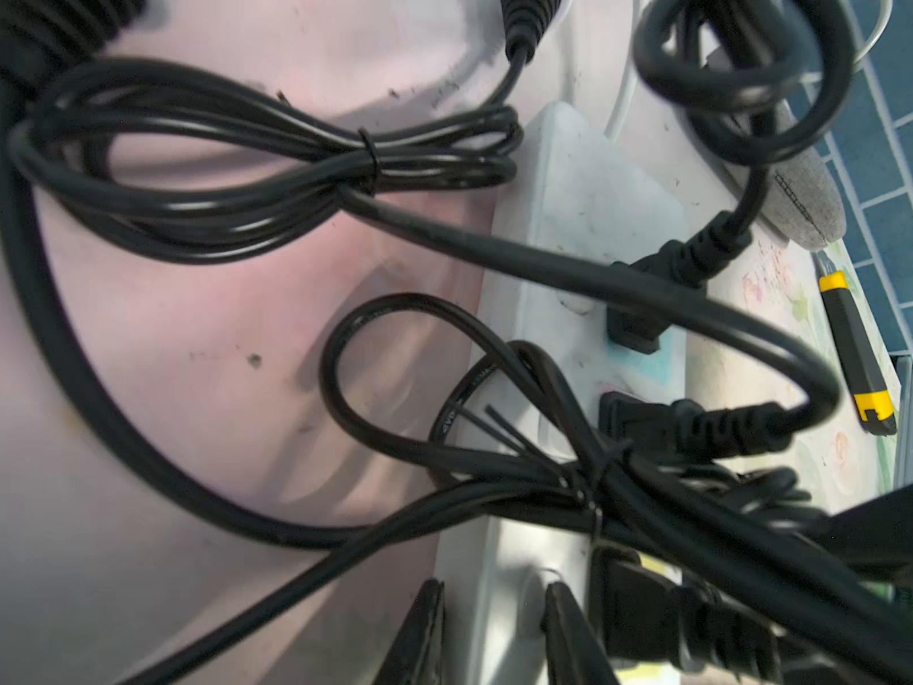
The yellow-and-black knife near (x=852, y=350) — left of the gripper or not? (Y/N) N
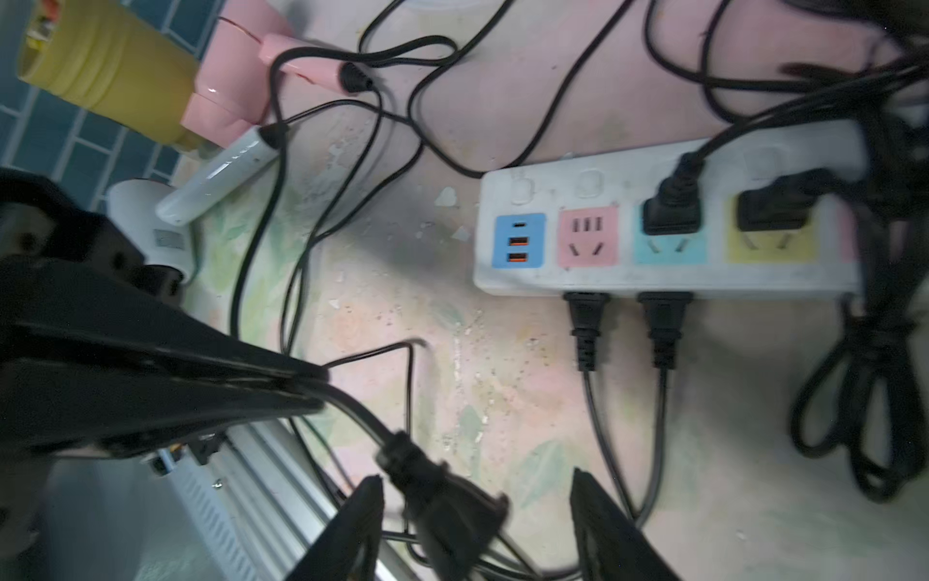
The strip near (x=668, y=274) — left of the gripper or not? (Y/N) N
